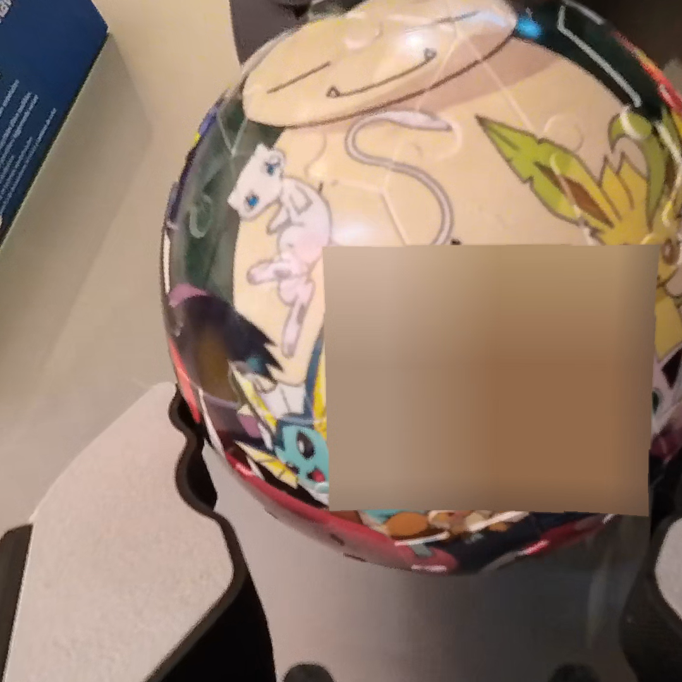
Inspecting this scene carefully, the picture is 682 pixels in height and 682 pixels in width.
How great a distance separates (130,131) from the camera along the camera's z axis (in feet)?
0.885

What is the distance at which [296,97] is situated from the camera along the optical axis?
0.264 feet

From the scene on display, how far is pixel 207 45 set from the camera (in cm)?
28.1

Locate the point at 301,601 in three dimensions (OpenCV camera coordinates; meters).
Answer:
(-0.012, 0.093, 0.175)

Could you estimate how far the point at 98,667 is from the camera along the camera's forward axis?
0.207 feet

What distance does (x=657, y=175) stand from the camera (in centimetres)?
6.9

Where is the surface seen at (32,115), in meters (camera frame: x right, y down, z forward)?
(-0.123, -0.091, 0.264)

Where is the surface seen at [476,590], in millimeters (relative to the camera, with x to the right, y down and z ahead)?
(48, 88, 162)

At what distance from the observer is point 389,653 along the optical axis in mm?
162

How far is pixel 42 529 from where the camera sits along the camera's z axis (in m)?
0.087

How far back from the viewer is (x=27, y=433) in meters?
0.223

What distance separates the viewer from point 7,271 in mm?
253
